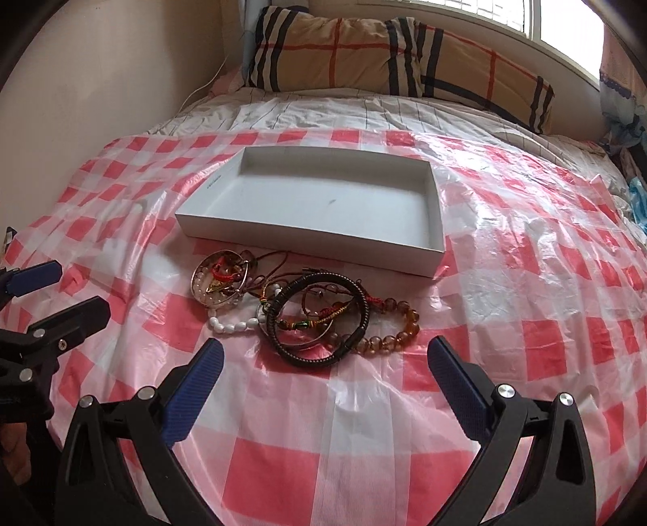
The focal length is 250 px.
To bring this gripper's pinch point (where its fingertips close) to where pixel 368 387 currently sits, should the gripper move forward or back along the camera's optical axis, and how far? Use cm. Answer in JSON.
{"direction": "forward", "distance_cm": 3.2}

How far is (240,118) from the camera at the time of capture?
604mm

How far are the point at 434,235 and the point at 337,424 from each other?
0.654 feet

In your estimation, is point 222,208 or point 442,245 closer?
point 442,245

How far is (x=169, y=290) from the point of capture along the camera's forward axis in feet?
0.729

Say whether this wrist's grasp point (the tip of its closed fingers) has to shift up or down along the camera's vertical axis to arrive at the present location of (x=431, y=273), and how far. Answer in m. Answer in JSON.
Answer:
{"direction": "up", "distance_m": 0.034}

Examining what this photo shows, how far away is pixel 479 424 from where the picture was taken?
60mm

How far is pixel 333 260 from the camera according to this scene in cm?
24.4

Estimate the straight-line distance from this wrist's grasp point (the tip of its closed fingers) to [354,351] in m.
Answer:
0.067

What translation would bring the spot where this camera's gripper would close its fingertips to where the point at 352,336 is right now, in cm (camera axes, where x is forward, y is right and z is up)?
(6.0, 2.0, -1.4)

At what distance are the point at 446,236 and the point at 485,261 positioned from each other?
55mm

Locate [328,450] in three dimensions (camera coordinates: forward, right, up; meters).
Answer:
(0.129, 0.002, -0.113)

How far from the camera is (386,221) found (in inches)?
10.95

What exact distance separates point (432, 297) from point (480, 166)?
33.5cm

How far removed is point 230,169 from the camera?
0.340m

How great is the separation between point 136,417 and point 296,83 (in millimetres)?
972

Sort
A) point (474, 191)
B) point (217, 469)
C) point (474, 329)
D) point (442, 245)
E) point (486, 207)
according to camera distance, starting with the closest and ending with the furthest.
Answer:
point (217, 469) < point (474, 329) < point (442, 245) < point (486, 207) < point (474, 191)

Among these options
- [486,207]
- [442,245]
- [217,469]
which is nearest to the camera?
[217,469]

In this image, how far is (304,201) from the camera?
313 mm

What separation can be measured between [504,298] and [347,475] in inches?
7.60

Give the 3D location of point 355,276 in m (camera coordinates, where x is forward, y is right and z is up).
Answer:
(0.232, 0.029, -0.005)

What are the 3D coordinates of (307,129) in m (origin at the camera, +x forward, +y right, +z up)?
(0.507, -0.039, 0.327)

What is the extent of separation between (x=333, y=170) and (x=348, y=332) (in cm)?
25.4

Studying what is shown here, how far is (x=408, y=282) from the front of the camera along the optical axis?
225 mm

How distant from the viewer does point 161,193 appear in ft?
1.109
